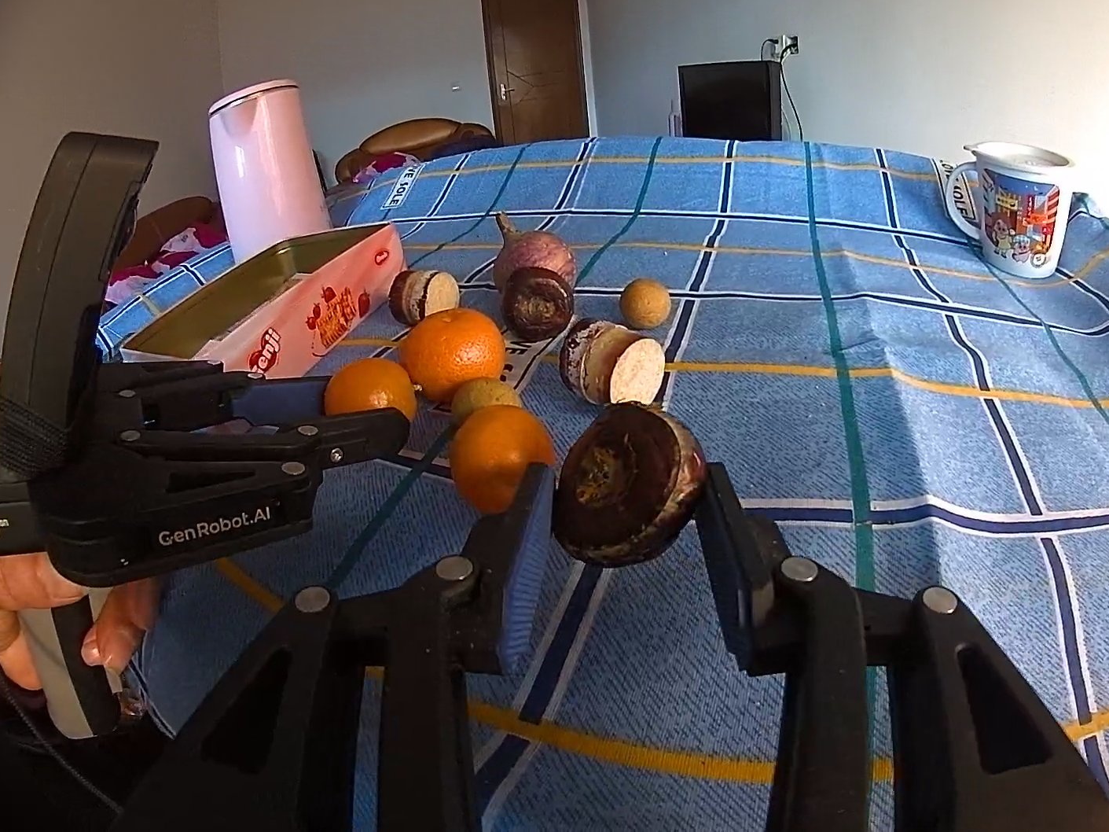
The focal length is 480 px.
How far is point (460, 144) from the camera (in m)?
3.35
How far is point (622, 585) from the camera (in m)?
0.12
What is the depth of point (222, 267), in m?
0.45
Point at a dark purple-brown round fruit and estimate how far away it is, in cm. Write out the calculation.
Location: (630, 478)
Opposite edges: (595, 563), (660, 411)
Span in pixels = √((660 - 595)² + (563 - 411)²) = 165 px
Physical span ≈ 3.9 cm
Depth = focal length · physical span / span in pixels = 480 · 3.9 / 165 = 11.3 cm
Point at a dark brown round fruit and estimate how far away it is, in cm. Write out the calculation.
Location: (534, 297)
Opposite edges: (537, 267), (537, 340)
Span in pixels = 340 - 267 = 73 px
Physical span ≈ 3.7 cm
Depth = focal length · physical span / span in pixels = 480 · 3.7 / 73 = 24.3 cm
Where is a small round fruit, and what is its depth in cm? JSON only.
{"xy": [372, 382], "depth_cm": 17.0}
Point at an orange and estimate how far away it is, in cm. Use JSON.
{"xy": [495, 443], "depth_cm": 14.0}
